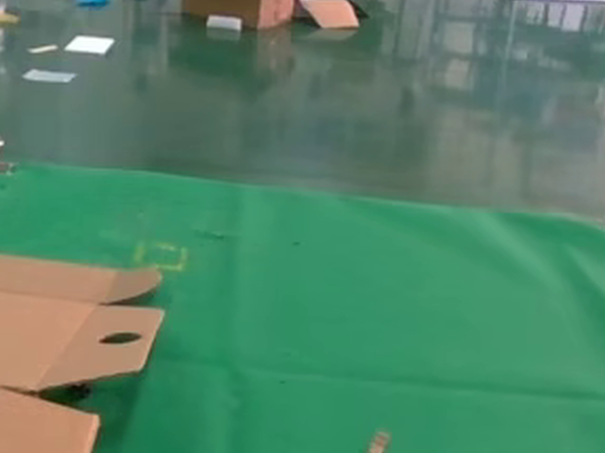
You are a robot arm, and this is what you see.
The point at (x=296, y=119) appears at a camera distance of 3.084 meters.
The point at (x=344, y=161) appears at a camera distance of 2.807 meters.
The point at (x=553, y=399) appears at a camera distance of 0.532 meters.
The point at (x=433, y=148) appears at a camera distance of 2.976 meters.
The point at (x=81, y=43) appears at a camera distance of 3.562 meters.
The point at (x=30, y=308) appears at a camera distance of 0.518 meters.
